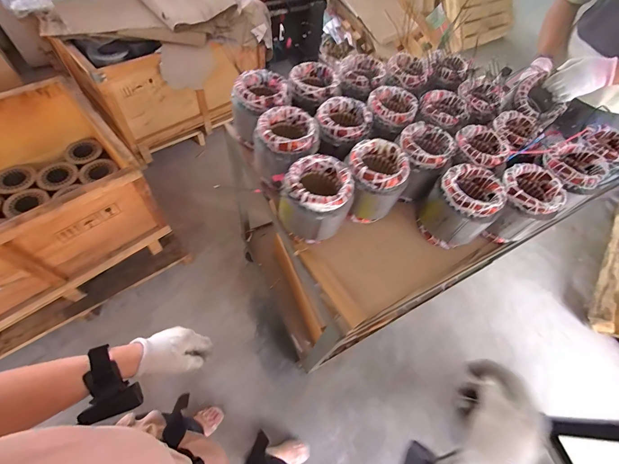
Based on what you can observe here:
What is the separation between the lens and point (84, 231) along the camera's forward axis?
41.48 inches

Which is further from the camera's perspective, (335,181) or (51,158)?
(51,158)

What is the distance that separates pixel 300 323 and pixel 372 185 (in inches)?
31.57

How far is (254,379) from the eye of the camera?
4.340 ft

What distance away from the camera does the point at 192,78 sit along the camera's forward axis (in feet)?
4.888

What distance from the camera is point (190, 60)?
143.5 centimetres

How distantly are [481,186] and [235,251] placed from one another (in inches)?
48.94

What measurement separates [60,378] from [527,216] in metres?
0.889

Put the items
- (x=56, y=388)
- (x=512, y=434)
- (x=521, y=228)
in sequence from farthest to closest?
1. (x=521, y=228)
2. (x=56, y=388)
3. (x=512, y=434)

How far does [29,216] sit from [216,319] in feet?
2.759

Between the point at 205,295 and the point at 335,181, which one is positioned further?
the point at 205,295

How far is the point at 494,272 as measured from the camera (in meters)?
1.634

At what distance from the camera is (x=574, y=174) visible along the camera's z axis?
27.30 inches

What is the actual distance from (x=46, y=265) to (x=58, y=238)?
0.442ft

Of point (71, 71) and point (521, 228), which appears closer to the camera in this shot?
point (521, 228)

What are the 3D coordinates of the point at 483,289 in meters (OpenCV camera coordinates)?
(0.990, 0.329, 1.651)

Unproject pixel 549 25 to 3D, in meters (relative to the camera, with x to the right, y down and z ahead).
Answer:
(0.868, -0.747, 1.047)

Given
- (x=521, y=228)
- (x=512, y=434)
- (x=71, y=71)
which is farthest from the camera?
(x=71, y=71)

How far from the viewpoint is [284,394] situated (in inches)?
50.40

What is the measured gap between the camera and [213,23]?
1401 mm

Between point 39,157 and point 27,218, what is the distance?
690mm

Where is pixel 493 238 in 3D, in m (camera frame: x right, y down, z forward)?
(0.489, 0.017, 0.771)

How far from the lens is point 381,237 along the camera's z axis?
741 mm
